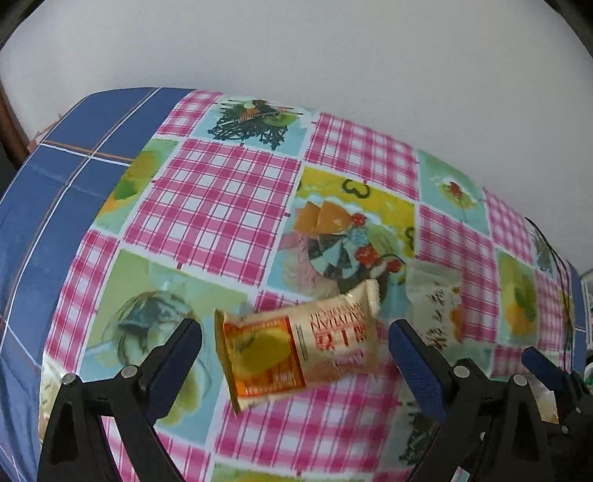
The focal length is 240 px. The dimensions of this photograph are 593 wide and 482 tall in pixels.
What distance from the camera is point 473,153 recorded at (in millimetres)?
239

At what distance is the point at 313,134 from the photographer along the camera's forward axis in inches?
9.19

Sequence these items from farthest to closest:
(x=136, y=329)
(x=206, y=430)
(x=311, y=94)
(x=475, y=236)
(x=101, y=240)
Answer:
1. (x=311, y=94)
2. (x=475, y=236)
3. (x=101, y=240)
4. (x=136, y=329)
5. (x=206, y=430)

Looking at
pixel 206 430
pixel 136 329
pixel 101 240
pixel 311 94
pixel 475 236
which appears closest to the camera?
pixel 206 430

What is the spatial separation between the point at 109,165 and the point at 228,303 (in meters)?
0.203

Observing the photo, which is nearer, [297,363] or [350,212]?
[297,363]

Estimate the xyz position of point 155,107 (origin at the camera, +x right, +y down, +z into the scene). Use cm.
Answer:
(-18.2, -17.9, 24.0)

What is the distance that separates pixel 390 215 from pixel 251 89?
0.222 metres

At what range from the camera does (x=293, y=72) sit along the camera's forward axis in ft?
0.753

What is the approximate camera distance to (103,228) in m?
0.161

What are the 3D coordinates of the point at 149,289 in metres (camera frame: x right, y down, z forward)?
(-0.107, 0.034, 0.148)

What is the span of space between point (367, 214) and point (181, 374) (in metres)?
0.180

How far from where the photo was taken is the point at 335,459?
0.115m

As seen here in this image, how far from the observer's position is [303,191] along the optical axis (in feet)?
0.662

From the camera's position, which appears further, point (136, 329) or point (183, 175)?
point (183, 175)

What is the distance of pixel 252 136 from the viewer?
0.729ft

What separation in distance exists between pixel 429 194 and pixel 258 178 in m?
0.177

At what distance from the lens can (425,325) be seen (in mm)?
149

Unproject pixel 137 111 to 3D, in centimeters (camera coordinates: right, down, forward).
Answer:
(-21.2, -17.9, 23.6)

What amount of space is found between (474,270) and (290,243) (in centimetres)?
19.3

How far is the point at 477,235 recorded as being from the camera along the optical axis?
0.219 m

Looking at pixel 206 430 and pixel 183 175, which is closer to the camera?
pixel 206 430

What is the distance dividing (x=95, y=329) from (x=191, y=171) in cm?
15.8
